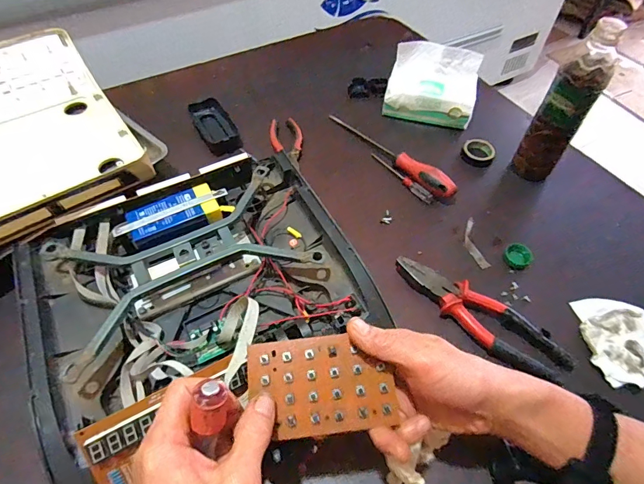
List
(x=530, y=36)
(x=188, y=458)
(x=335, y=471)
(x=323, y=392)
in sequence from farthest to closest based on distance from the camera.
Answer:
(x=530, y=36) > (x=335, y=471) > (x=323, y=392) > (x=188, y=458)

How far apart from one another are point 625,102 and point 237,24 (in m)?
1.88

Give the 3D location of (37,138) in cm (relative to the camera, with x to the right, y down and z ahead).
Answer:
(-41.0, -15.0, 58.2)

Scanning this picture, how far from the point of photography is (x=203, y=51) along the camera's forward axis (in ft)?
4.63

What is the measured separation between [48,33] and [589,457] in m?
0.87

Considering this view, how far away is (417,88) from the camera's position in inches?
24.70

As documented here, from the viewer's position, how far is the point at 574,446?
0.945 ft

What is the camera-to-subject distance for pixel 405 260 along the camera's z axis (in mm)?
475

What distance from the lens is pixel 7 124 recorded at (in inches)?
23.61

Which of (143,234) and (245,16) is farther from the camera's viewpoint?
(245,16)

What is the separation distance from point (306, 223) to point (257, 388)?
225 mm

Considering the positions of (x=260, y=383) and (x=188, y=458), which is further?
(x=260, y=383)

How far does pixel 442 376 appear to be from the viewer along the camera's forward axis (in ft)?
0.90

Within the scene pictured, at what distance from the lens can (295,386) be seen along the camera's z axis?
0.990ft

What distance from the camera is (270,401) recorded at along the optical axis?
0.29 m

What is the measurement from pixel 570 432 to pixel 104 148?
2.044 feet

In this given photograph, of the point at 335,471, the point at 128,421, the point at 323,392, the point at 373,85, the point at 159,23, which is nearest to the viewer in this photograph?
the point at 323,392

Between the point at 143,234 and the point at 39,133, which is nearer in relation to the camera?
the point at 143,234

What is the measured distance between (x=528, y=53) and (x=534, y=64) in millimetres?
103

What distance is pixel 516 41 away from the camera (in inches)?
69.71

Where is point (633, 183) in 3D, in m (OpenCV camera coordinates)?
(1.582, -0.298, 1.942)

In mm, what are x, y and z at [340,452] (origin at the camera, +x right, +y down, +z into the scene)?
(18, 200, 375)

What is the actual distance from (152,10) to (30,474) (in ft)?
4.44
